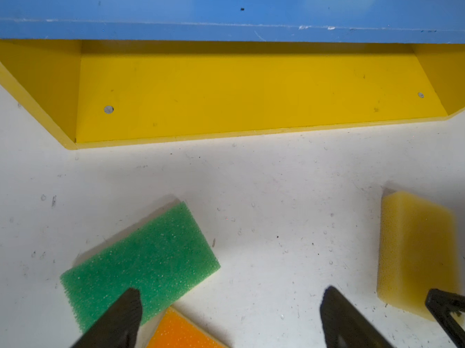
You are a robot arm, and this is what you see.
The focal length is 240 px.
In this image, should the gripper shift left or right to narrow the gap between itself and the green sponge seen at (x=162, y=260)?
left
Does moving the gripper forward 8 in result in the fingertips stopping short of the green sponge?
no
